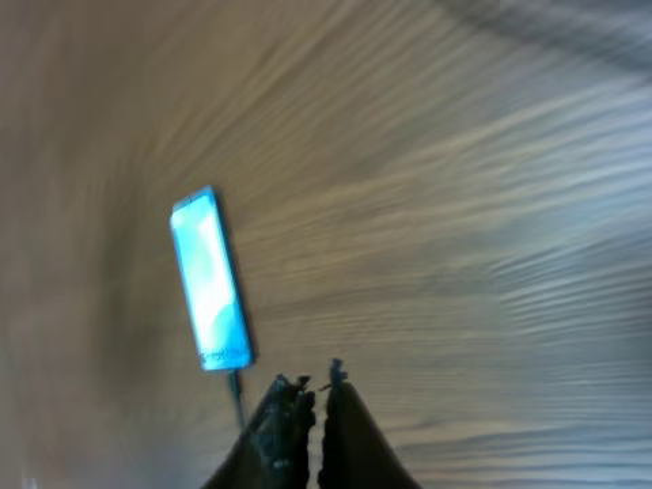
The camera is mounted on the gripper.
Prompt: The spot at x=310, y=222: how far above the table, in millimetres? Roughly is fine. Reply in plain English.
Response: Relative to the table, the height of the spot at x=310, y=222 is 0 millimeters.

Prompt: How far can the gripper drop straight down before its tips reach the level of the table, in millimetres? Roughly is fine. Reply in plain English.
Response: The tool tip's height over the table is 176 millimeters.

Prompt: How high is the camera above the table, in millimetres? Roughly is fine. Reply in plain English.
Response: The lens's height over the table is 246 millimeters.

